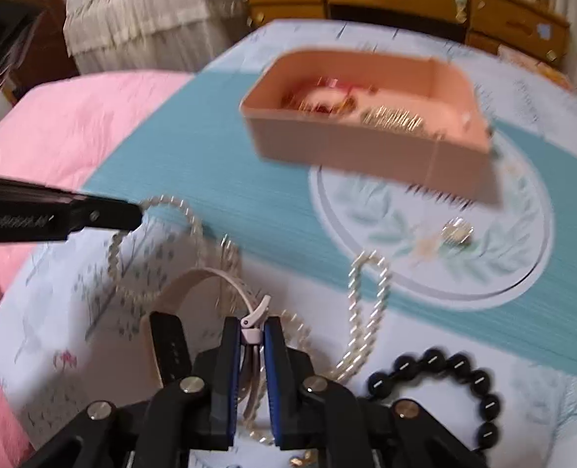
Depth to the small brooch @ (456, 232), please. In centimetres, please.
17.5 centimeters
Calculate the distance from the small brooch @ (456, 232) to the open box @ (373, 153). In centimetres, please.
7.6 centimeters
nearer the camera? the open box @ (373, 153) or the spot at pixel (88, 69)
the open box @ (373, 153)
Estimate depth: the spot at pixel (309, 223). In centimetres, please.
19.8 centimeters
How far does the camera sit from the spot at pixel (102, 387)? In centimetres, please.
14.9 centimeters
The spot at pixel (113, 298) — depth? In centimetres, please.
18.6 centimeters
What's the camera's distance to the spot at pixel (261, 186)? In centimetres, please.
22.3 centimeters
